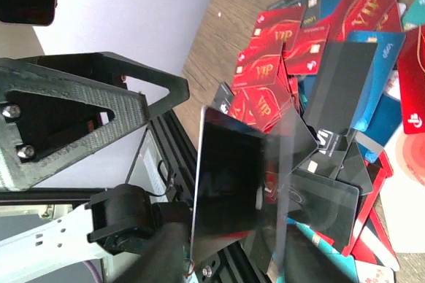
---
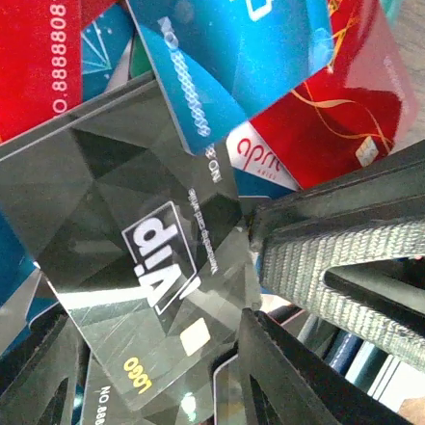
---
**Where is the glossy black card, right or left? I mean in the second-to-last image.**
right

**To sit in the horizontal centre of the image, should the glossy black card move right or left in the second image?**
right

